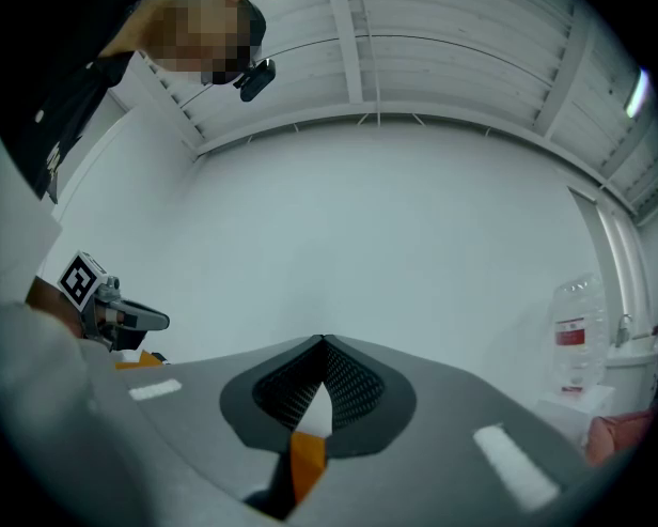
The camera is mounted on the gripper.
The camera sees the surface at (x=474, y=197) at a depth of 687 millimetres.
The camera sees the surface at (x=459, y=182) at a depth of 737 millimetres.
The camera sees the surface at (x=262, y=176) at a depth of 1074 millimetres.
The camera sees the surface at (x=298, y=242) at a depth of 806 millimetres.
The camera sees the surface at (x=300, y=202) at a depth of 899 millimetres.
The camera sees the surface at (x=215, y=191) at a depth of 1167 millimetres.
